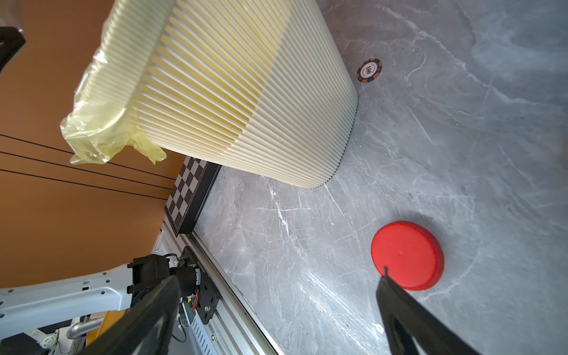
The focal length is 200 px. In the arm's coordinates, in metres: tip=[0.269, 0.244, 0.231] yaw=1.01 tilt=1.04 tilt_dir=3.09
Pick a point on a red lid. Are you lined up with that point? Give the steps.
Red lid: at (405, 247)
Going straight down, the gripper lands at: (389, 271)
Error right in the image: about 0.027 m
Error up in the image: about 0.024 m
Image right, in the arm's axes = (cos(yaw), sin(yaw)) = (cos(1.01), sin(1.01)) = (0.532, 0.847)
Image up, in the arm's axes = (-sin(yaw), cos(yaw)) = (-0.847, 0.532)
Move = error right * image right + error up * image up = 0.027 * (0.532, 0.847) + 0.024 * (-0.847, 0.532) = (-0.006, 0.036) m
Goal = tip + move = (0.269, 0.244) + (-0.006, 0.036) = (0.263, 0.280) m
Distance to move = sqrt((-0.006)^2 + 0.036^2) = 0.036 m
Lined up (within 0.02 m)? 0.036 >= 0.02, so no
